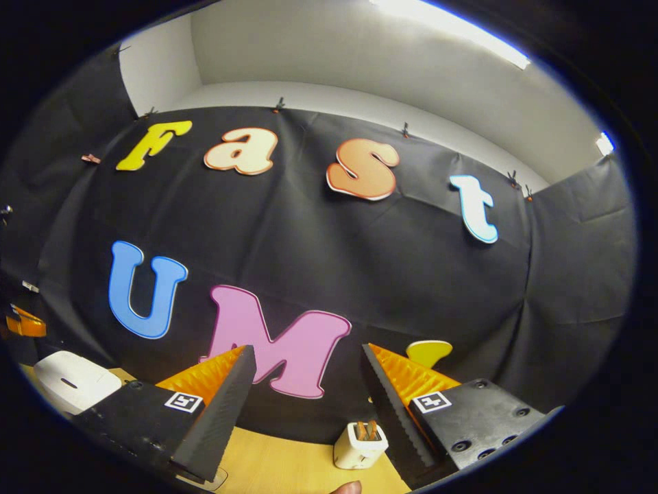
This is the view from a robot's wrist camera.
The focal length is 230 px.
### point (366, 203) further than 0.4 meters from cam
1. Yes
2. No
1

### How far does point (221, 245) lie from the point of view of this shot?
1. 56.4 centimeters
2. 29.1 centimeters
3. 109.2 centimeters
1

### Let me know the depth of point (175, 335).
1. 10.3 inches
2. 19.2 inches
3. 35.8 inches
2

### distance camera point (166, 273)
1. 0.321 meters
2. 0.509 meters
2

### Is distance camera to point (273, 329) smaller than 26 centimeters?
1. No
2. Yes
1

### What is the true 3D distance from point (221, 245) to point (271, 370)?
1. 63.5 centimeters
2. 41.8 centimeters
2

